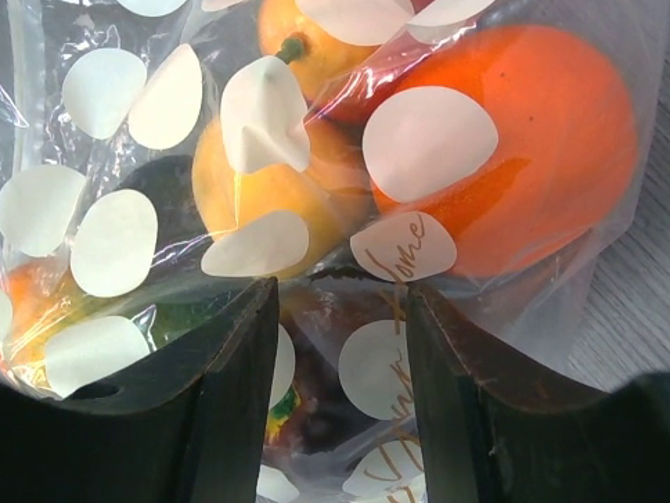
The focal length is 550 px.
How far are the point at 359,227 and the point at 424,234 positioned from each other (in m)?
0.016

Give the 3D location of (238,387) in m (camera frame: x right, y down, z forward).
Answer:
(-0.017, 0.024, 0.099)

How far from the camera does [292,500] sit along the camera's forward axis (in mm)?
162

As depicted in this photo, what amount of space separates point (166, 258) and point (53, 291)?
43mm

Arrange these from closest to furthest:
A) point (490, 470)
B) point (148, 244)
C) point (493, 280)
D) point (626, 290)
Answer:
point (490, 470) < point (148, 244) < point (493, 280) < point (626, 290)

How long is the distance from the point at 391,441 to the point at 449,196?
71 millimetres

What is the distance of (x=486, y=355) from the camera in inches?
3.61

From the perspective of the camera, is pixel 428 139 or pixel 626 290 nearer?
pixel 428 139

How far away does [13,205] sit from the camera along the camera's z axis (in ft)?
0.535

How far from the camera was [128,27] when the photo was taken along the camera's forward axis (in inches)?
6.70

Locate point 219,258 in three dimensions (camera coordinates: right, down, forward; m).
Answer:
(-0.028, 0.002, 0.135)

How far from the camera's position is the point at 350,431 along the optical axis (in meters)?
0.150

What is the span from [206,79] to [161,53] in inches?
1.85

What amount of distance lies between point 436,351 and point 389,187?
0.041 metres

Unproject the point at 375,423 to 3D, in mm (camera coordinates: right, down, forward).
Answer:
(11, 46, 149)

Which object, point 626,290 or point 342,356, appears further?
point 626,290

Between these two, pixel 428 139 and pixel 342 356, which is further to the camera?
pixel 342 356

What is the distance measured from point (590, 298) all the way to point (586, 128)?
0.335 feet

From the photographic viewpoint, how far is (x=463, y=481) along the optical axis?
0.078m

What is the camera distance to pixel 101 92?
0.170m

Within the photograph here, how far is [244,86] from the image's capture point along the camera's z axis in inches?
4.74

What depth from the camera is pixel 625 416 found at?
1.54 inches

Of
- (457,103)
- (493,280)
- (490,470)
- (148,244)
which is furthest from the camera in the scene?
(493,280)
